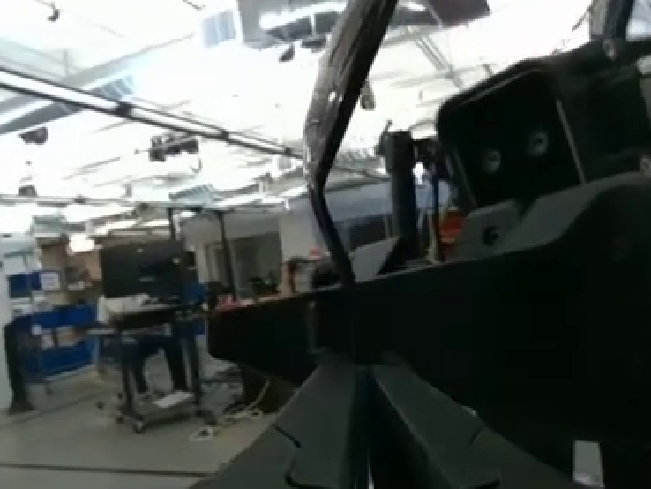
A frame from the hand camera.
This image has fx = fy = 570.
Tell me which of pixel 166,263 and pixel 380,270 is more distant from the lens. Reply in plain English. From the camera's viewpoint, the farther of pixel 166,263 and pixel 380,270 is pixel 166,263.
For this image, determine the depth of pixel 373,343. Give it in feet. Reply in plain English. The image puts pixel 373,343 at a depth of 0.4 feet.
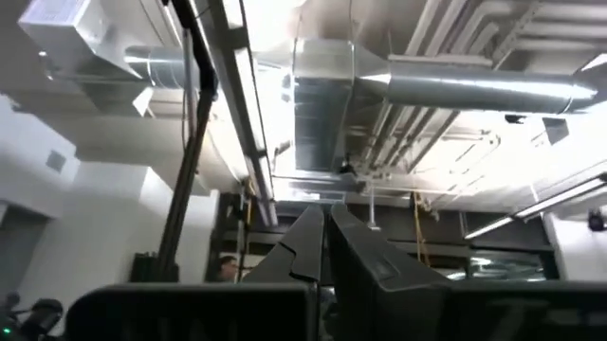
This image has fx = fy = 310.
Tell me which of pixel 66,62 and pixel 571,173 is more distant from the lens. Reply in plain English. From the camera's viewpoint, the farther of pixel 66,62 and pixel 571,173 is pixel 571,173.
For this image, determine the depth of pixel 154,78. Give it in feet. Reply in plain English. The image puts pixel 154,78 at a depth of 7.1 feet.
